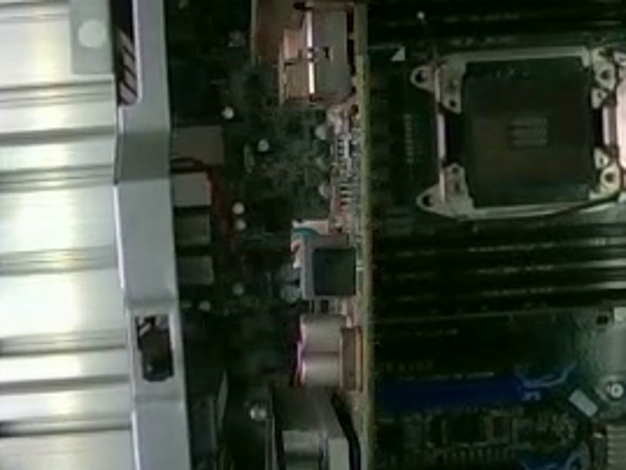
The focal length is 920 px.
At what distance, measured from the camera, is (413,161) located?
419 millimetres

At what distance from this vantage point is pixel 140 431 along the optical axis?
0.882 ft

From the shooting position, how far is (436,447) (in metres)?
0.424

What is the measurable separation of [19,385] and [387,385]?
176 millimetres

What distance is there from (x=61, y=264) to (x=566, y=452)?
253mm

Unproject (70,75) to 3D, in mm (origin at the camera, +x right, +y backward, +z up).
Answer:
(-114, -430, 75)

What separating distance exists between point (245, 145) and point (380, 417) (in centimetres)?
13.9

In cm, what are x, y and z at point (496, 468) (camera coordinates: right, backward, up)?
(8.5, -42.6, -10.9)

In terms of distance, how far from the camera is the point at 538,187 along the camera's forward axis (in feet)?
1.382

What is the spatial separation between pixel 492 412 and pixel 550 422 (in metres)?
0.027

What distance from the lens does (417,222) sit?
0.420m

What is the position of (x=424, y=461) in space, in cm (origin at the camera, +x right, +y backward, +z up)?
(5.1, -42.4, -10.5)

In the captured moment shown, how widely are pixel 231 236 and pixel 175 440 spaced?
0.155 meters

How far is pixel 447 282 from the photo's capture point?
42.1 cm

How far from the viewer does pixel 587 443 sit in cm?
42.7

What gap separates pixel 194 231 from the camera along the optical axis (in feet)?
1.313

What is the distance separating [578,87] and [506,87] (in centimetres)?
3.2

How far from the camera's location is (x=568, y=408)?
42.6 centimetres
